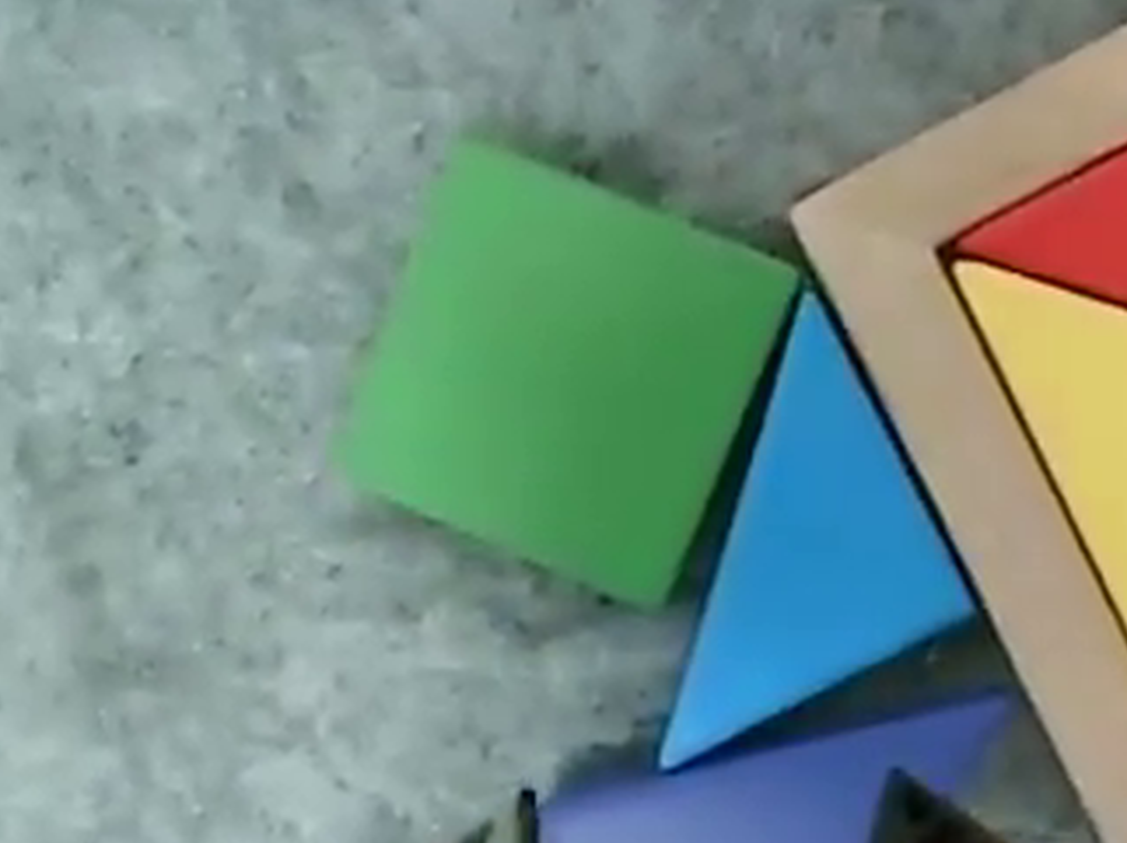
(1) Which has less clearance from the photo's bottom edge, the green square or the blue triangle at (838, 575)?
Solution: The blue triangle
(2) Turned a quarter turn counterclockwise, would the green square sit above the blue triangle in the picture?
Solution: No
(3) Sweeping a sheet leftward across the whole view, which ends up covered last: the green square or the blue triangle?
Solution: The green square
